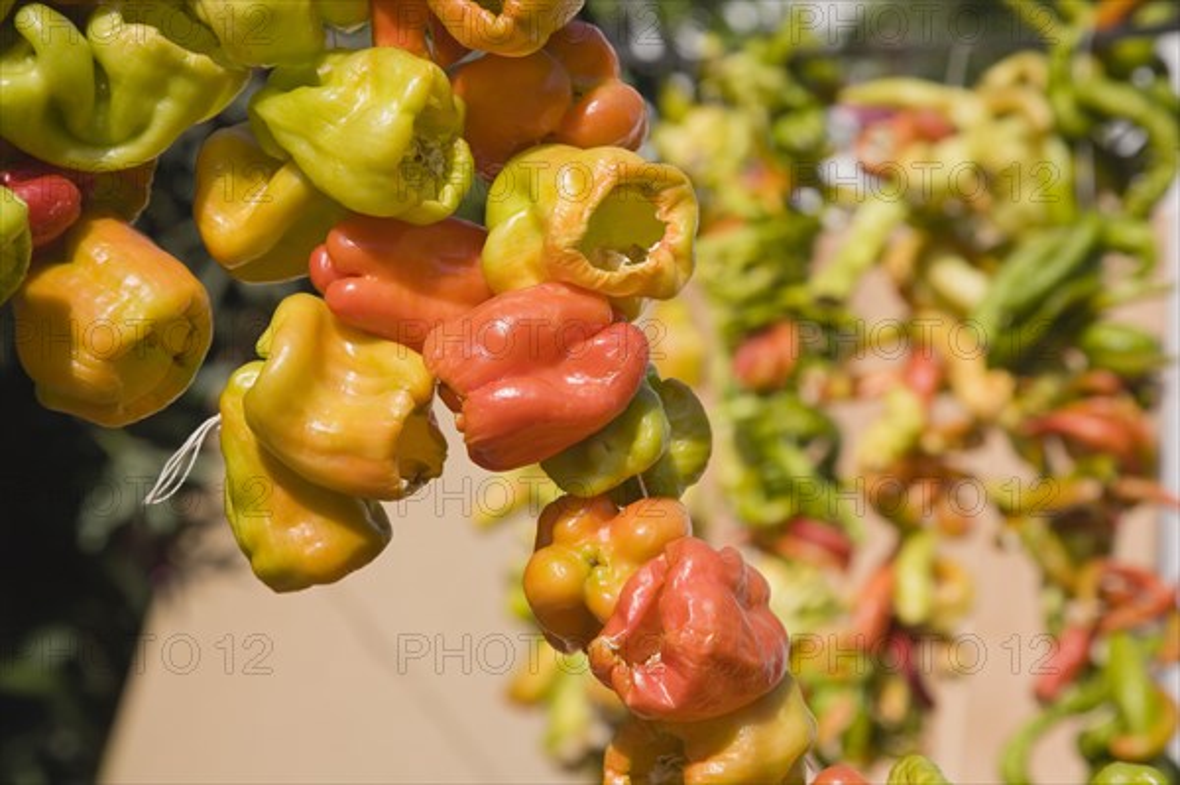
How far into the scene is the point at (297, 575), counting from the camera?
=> Approx. 89.6 centimetres
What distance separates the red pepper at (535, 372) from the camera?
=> Approx. 87.1 centimetres
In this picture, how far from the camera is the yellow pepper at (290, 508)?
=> Approx. 89.7 centimetres
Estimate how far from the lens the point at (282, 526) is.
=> Approx. 89.4 centimetres
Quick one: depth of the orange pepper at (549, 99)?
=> Approx. 88.7 centimetres
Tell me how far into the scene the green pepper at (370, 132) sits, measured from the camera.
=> Approx. 84.6 centimetres
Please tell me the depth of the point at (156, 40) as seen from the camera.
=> Approx. 85.5 centimetres
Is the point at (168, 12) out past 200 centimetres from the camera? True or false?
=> False
